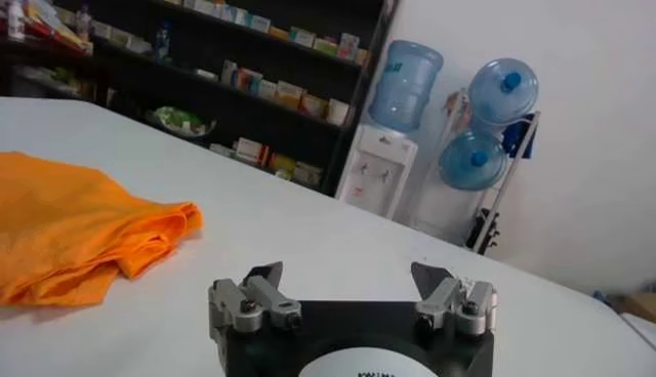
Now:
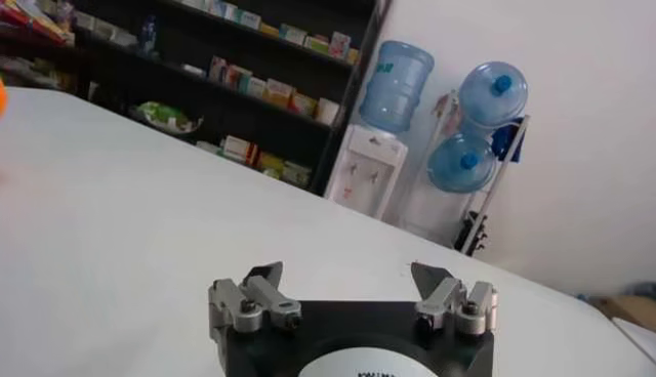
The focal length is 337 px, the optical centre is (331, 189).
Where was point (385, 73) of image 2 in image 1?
[394, 72]
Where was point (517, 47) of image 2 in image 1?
[527, 43]
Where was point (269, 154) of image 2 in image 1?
[280, 155]
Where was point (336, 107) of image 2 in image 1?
[346, 107]
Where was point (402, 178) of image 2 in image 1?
[412, 177]
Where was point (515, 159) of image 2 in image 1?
[526, 155]
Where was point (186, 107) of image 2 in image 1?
[199, 110]
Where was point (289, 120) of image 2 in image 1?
[300, 121]
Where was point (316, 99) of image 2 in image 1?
[326, 100]
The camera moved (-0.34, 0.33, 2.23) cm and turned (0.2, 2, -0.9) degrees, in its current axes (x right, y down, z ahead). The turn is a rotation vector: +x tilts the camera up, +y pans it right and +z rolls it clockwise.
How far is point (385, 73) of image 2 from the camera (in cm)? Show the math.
Same point in image 1: (394, 72)
Lens distortion: small
With the camera's turn undone = (394, 72) rotated by (-0.2, -2, 0.9) degrees = (384, 75)
Parallax in y = 75 - 73 = 2 px, too small to triangulate
Depth: about 152.9 cm
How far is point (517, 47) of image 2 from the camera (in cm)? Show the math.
Same point in image 1: (527, 43)
Lens distortion: small
With the camera's turn undone = (527, 43) rotated by (-0.2, -2, 0.9) degrees = (513, 50)
Parallax in x = 513 - 517 = -4 px, too small to triangulate
Depth: about 166.4 cm
